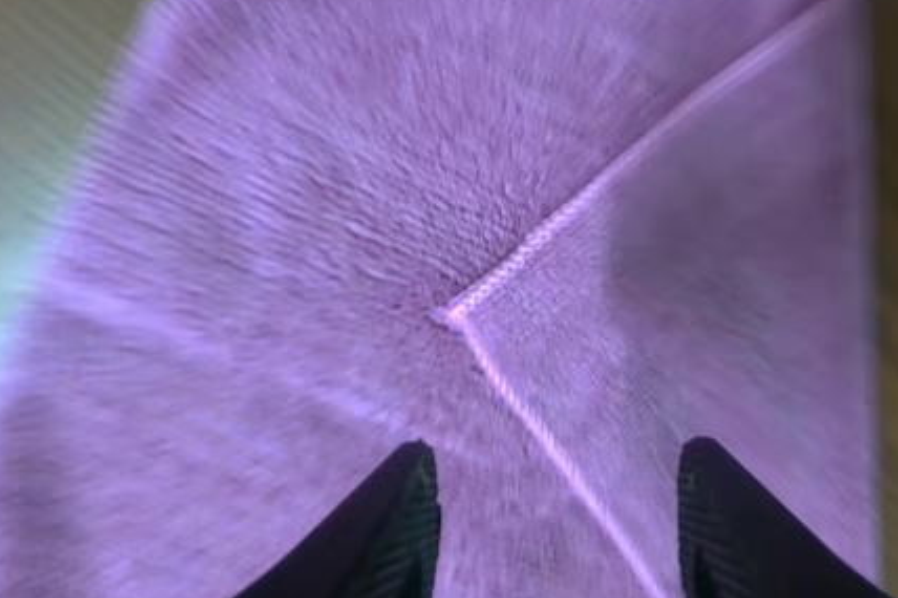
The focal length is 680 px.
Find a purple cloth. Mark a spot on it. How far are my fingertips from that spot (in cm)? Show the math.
Where the fingertips would meet: at (548, 492), depth ≈ 9.5 cm
Purple cloth: at (464, 215), depth ≈ 17.1 cm
Forward = object depth - fingertip depth = 17.1 - 9.5 = 7.6 cm
Right of the fingertips ≈ -2.1 cm
Down from the fingertips ≈ -4.2 cm
Total distance = sqrt(forward^2 + right^2 + down^2) = sqrt(7.6^2 + (-2.1)^2 + (-4.2)^2) = 8.9 cm
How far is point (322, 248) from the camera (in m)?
0.168
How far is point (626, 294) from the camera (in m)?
0.180
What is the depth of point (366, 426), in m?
0.175
